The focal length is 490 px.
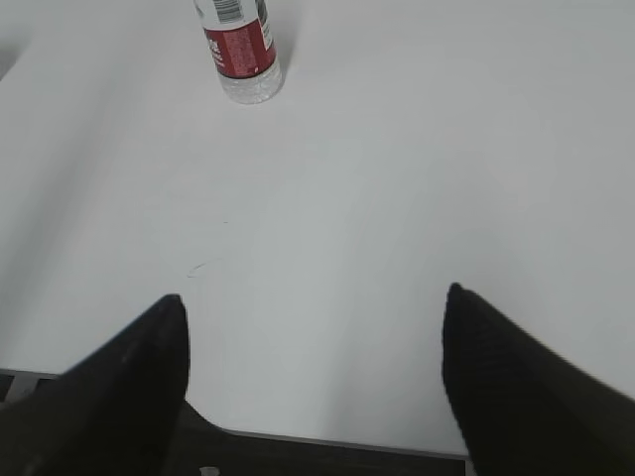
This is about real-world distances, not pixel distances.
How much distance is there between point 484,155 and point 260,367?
0.872ft

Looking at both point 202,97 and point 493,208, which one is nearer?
point 493,208

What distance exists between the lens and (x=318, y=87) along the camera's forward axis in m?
0.51

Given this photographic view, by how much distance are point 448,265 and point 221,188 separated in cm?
21.1

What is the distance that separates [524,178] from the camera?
418 millimetres

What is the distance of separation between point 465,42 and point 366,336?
352mm

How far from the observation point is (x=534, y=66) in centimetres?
49.6

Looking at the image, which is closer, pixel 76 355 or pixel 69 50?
pixel 76 355

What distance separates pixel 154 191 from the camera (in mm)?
451

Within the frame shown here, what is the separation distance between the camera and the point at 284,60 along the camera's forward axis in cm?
54.3

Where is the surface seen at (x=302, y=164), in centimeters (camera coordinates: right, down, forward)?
(-1.6, -5.2, 45.3)

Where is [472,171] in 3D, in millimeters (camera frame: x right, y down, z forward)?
(134, -43, 428)

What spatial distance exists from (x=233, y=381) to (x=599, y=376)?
9.61 inches

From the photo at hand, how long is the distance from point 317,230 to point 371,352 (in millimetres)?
113

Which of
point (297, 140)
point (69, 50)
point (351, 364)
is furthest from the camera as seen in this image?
point (69, 50)

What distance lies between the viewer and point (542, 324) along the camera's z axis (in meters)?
0.34

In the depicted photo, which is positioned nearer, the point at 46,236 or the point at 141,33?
the point at 46,236

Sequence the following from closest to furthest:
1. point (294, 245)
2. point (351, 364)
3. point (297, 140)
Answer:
1. point (351, 364)
2. point (294, 245)
3. point (297, 140)

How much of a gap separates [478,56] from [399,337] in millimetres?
325

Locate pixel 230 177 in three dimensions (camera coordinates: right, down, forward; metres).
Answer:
(-0.083, -0.040, 0.453)

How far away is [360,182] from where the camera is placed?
0.43 metres

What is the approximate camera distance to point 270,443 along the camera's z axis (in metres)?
0.32

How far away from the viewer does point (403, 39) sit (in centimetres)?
54.3
